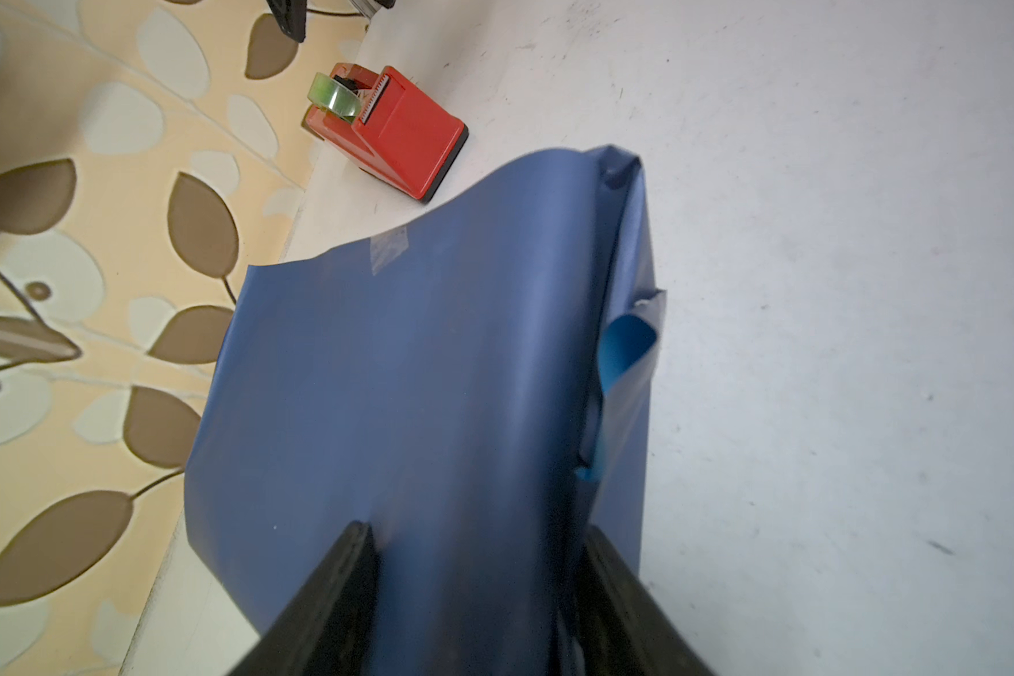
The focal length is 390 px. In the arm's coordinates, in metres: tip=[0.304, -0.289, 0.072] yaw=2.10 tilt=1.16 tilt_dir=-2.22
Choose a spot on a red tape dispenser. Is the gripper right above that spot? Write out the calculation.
Red tape dispenser: at (373, 114)
Going straight down, the gripper lands at: (474, 553)
Offset right in the image ≈ -0.074 m
Offset up in the image ≈ 0.236 m
Image right, in the arm's axes = (cos(yaw), sin(yaw)) = (cos(2.10), sin(2.10)) = (-0.505, 0.863)
Image up, in the arm's axes = (-sin(yaw), cos(yaw)) = (-0.863, -0.505)
Move = offset right × image right + offset up × image up = -0.074 × (-0.505, 0.863) + 0.236 × (-0.863, -0.505) = (-0.166, -0.183) m
Goal = tip + move = (0.304, -0.289) + (-0.166, -0.183) = (0.138, -0.472) m
Distance to move = √((-0.166)² + (-0.183)²) = 0.247 m
Lined up (within 0.02 m)? 0.247 ≥ 0.02, so no
